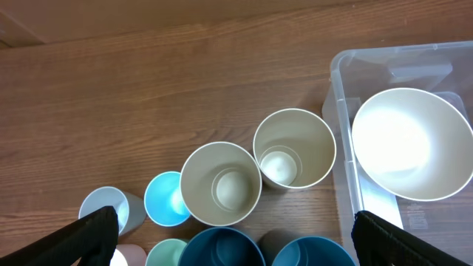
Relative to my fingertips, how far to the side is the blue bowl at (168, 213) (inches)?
4.2 to the left
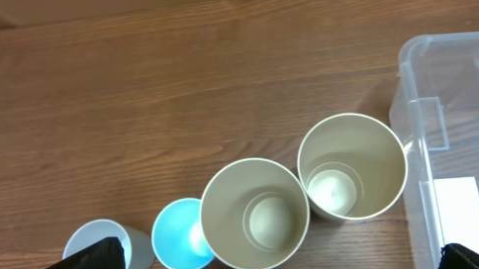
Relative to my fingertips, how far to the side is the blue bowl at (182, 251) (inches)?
4.6 to the left
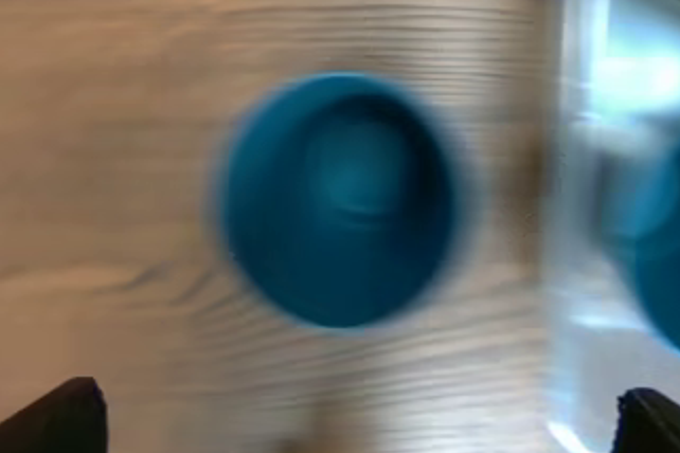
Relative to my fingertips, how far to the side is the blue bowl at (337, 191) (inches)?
0.7 to the left
